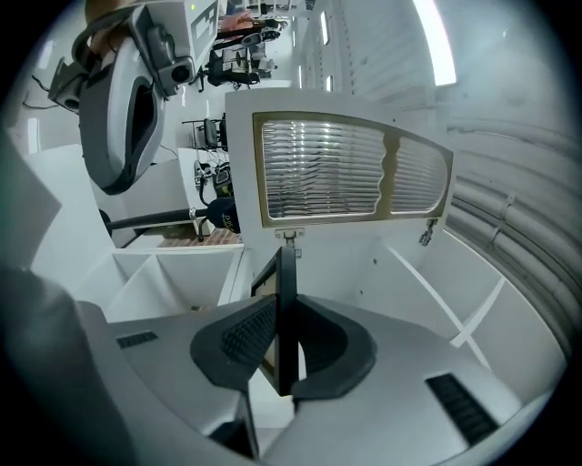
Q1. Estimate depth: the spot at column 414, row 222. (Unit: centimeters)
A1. 31.3

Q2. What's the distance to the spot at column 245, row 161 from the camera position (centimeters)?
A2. 21.7

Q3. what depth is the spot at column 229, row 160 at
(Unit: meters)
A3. 0.213

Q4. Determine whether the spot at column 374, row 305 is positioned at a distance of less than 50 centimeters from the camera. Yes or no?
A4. yes

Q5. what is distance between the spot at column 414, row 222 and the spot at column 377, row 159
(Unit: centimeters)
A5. 22.5

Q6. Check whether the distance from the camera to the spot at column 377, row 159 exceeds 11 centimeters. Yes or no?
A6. yes

